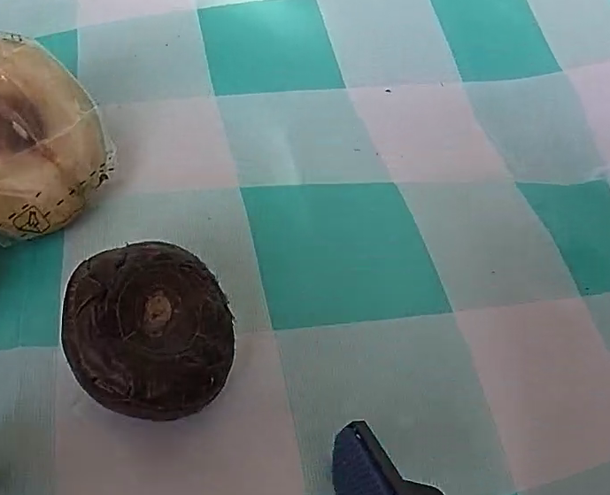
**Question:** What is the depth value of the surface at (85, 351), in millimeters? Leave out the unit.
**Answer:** 108

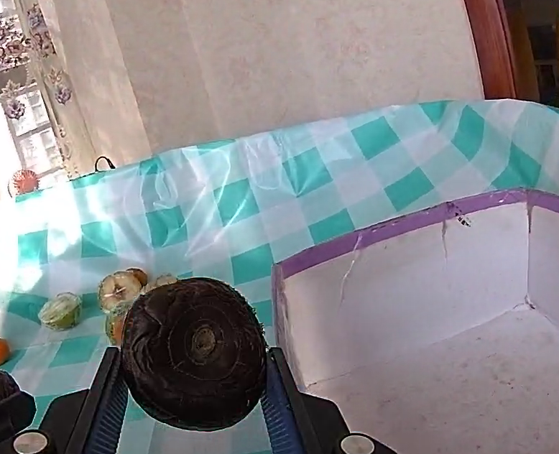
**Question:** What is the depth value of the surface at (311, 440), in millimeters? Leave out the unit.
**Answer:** 80

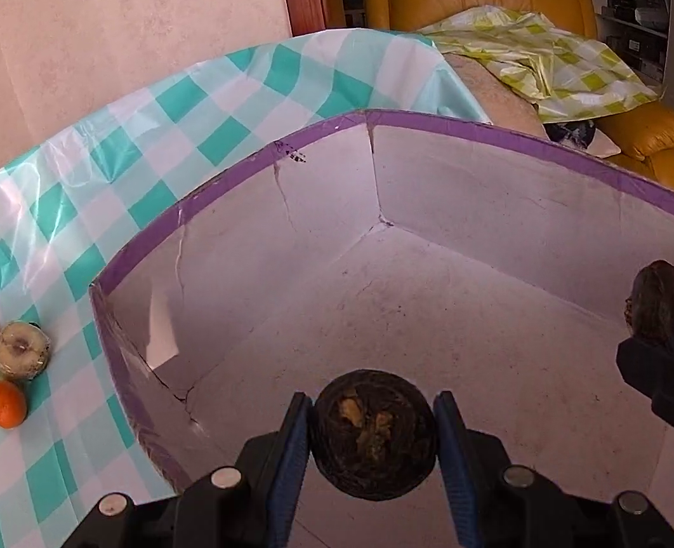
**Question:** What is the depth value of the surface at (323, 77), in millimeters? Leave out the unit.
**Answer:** 376

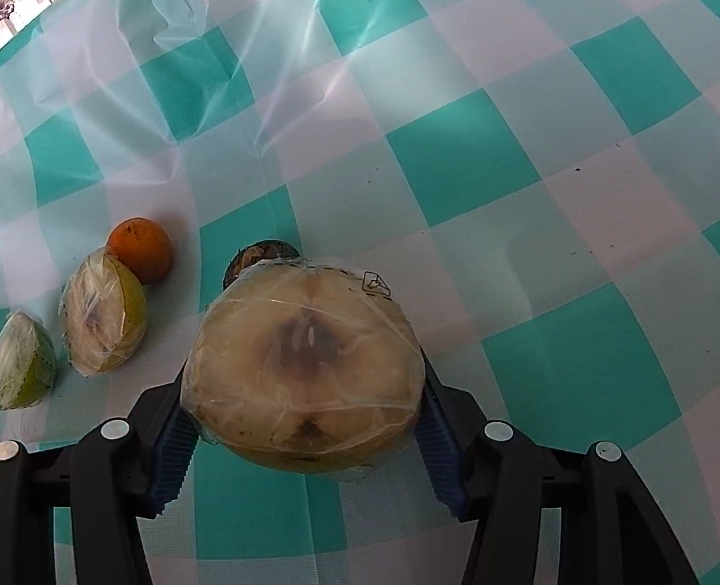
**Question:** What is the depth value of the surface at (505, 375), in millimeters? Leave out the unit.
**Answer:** 120

